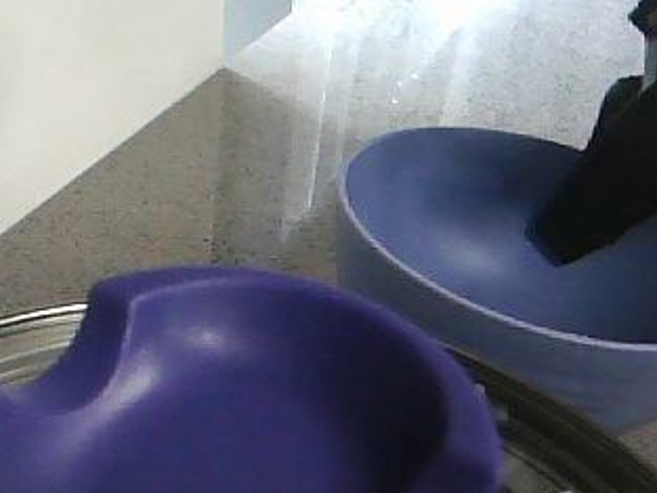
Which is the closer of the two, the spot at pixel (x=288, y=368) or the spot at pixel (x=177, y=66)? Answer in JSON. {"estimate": "spot at pixel (x=288, y=368)"}
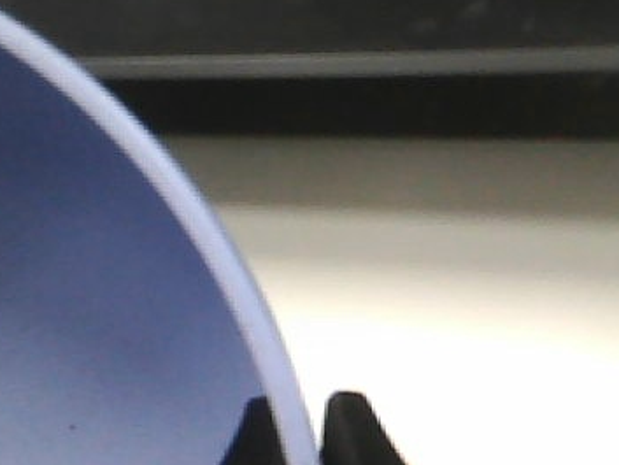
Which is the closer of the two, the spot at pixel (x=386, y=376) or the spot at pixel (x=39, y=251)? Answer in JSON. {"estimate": "spot at pixel (x=39, y=251)"}
